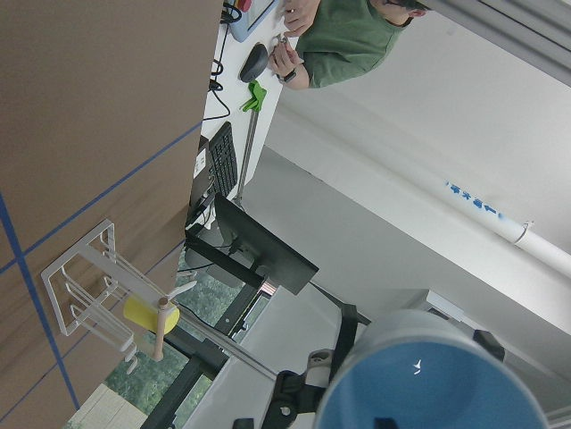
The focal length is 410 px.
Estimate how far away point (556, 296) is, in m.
2.391
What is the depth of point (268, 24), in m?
1.079
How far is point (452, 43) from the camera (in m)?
2.272
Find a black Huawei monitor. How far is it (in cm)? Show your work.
Pixel: (274, 259)
Edges: (215, 216), (305, 284)
Span in pixels = sqrt((305 - 215)^2 + (284 - 216)^2) = 113 px
True span: about 31.5 cm
Depth = focal length * true span / span in pixels = 410 * 31.5 / 113 = 114.3 cm
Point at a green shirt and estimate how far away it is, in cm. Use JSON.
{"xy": [350, 39], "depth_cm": 139.5}
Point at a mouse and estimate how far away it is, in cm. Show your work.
Pixel: (256, 62)
Edges: (246, 82), (264, 46)
Span in pixels = sqrt((264 - 246)^2 + (82 - 46)^2) = 40 px
True span: about 10.5 cm
Depth = focal length * true span / span in pixels = 410 * 10.5 / 40 = 107.6 cm
